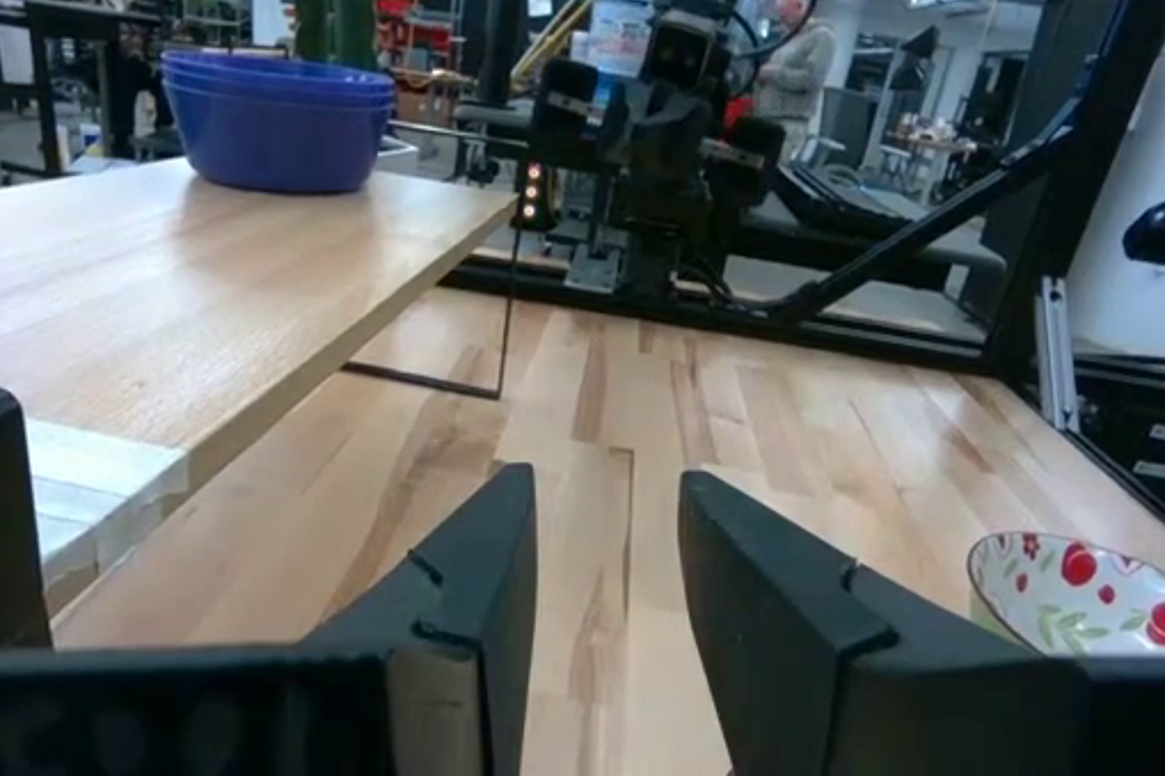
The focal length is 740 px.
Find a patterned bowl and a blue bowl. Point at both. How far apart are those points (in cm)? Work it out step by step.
Patterned bowl: at (1074, 600), depth ~ 33.0 cm
Blue bowl: at (264, 145), depth ~ 38.5 cm
Offset in the image plane ~ 44.4 cm
Depth offset = 38.5 - 33.0 = 5.5 cm
Straight-line distance = sqrt(offset in the image plane**2 + depth offset**2) = sqrt(44.4**2 + 5.5**2) = 44.7 cm
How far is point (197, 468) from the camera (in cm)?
16.7
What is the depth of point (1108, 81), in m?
0.653
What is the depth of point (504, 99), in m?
1.185
